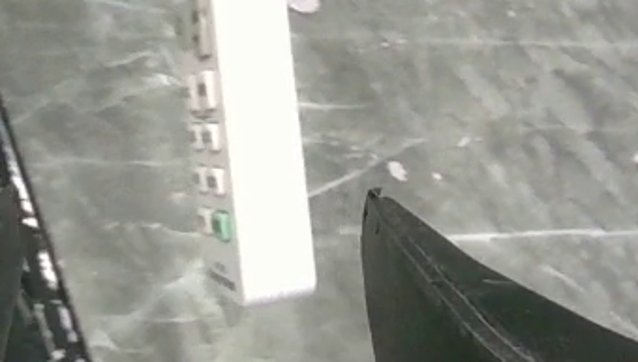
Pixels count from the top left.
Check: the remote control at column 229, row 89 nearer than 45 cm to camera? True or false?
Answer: true
